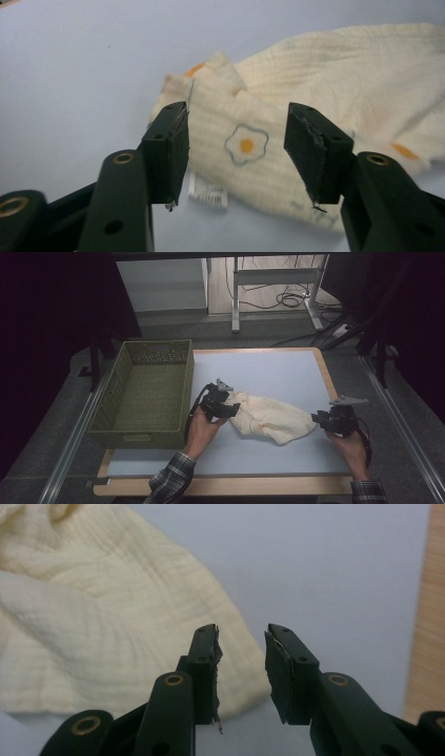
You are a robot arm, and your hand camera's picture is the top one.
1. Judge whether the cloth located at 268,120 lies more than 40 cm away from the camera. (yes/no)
No.
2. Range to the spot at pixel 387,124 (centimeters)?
20.5 cm.
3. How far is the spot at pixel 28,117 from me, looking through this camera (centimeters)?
19.8 cm.
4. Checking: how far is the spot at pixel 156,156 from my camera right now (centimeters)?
7.8 cm.
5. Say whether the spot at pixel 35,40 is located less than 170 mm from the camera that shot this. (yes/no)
No.
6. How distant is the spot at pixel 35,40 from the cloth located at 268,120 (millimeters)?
255 mm.
